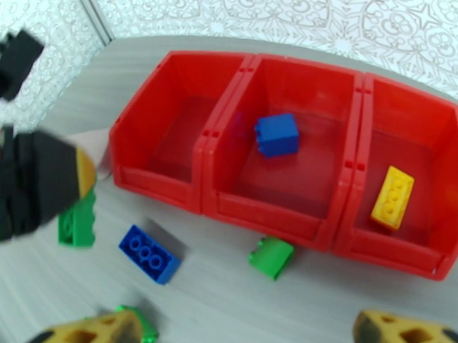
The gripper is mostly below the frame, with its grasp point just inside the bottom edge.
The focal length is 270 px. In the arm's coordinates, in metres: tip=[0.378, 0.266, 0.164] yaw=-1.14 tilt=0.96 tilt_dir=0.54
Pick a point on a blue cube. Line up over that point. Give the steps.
Blue cube: pixel (277, 134)
Going straight down, the gripper lands at: (279, 325)
Offset right in the picture ≈ 0.009 m
Offset up in the picture ≈ 0.181 m
Picture right, in the arm's axes = (cos(yaw), sin(yaw)) = (cos(-1.14), sin(-1.14)) = (0.418, -0.909)
Picture up, in the arm's axes = (-sin(yaw), cos(yaw)) = (0.909, 0.418)
Move = offset right × picture right + offset up × picture up = 0.009 × (0.418, -0.909) + 0.181 × (0.909, 0.418) = (0.168, 0.067) m
Target = tip + move = (0.378, 0.266) + (0.168, 0.067) = (0.546, 0.333) m
Length of the move = √(0.168² + 0.067²) = 0.181 m
Already lined up (within 0.02 m)? 0.181 ≥ 0.02, so no
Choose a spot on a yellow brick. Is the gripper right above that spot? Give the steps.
Yellow brick: pixel (393, 197)
Going straight down, the gripper lands at: (279, 325)
Offset right in the picture ≈ 0.124 m
Offset up in the picture ≈ 0.111 m
Picture right, in the arm's axes = (cos(yaw), sin(yaw)) = (cos(-1.14), sin(-1.14)) = (0.418, -0.909)
Picture up, in the arm's axes = (-sin(yaw), cos(yaw)) = (0.909, 0.418)
Move = offset right × picture right + offset up × picture up = 0.124 × (0.418, -0.909) + 0.111 × (0.909, 0.418) = (0.153, -0.066) m
Target = tip + move = (0.378, 0.266) + (0.153, -0.066) = (0.531, 0.200) m
Length of the move = √(0.153² + (-0.066)²) = 0.167 m
Lined up (within 0.02 m)? 0.167 ≥ 0.02, so no
